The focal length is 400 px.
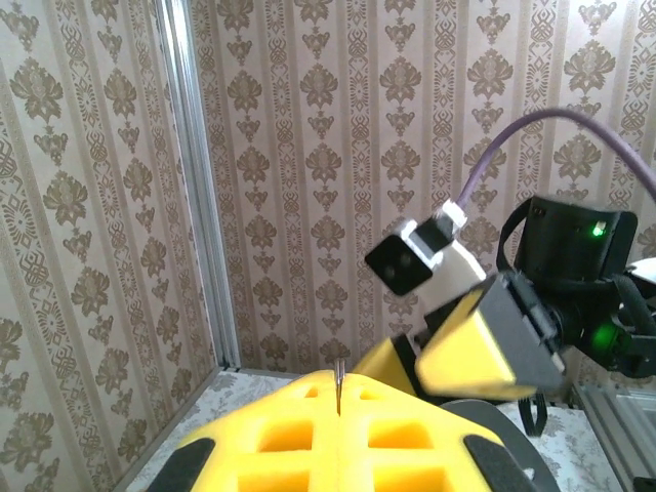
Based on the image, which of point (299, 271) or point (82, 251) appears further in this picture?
point (299, 271)

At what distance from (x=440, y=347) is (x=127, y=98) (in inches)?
25.44

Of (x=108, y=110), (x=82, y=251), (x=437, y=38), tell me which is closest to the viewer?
(x=82, y=251)

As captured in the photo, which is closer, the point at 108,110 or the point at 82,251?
the point at 82,251

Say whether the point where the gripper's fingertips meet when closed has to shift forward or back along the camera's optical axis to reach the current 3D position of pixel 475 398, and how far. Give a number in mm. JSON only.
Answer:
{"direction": "forward", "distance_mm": 88}

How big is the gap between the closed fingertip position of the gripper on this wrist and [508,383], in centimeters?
11.2

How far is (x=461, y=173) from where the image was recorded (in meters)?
0.689

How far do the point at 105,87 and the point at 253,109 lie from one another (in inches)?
9.66

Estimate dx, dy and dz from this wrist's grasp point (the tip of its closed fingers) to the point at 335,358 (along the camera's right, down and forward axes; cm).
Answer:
(0.7, 21.0, 78.2)

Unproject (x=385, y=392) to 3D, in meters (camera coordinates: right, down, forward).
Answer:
(0.011, 0.029, 0.080)

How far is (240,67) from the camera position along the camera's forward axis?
0.718m

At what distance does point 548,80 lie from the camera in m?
0.614

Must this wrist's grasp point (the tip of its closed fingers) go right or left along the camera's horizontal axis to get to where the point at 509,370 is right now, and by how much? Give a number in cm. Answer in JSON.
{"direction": "right", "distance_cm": 7.6}

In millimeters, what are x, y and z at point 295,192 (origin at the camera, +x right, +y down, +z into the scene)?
(-69, -105, 772)

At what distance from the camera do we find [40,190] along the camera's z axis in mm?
492

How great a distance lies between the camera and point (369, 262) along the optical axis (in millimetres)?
286

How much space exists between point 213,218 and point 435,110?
0.475m

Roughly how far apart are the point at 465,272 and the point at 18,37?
0.560m

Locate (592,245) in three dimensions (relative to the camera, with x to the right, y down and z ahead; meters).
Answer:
(0.173, -0.001, 0.262)

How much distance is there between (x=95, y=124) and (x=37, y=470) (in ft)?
1.527

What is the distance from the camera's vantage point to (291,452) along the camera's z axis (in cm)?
6.1

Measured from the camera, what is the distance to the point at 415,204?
2.380 ft

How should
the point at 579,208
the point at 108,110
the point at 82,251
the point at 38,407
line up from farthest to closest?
the point at 108,110
the point at 82,251
the point at 38,407
the point at 579,208

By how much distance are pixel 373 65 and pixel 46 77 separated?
470mm

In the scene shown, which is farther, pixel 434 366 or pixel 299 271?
pixel 299 271

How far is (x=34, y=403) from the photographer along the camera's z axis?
1.617 ft

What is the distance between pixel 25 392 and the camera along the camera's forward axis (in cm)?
48.2
